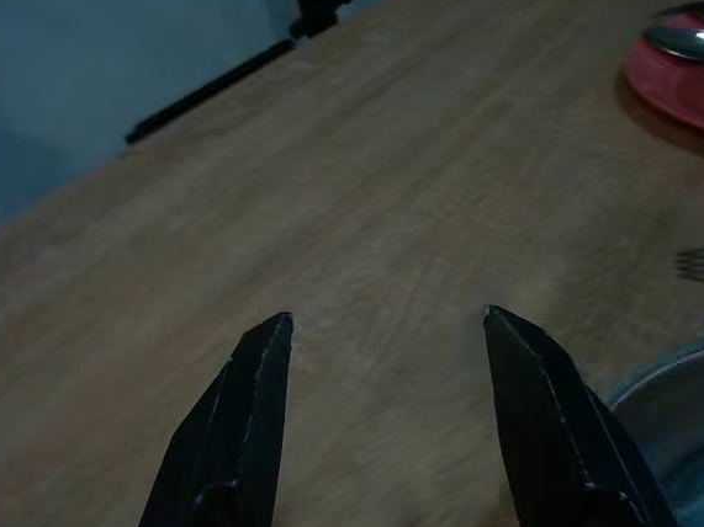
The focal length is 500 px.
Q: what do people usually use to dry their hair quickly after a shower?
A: a hair dryer
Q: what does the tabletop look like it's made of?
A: it looks like it's made of wood.
Q: Estimate how far from the lens the spoon at (695, 38) is. Don't use digits.
A: Fifteen inches
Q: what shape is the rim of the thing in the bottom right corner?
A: the rim looks curved, like part of a circle.
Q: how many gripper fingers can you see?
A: there are two gripper fingers.
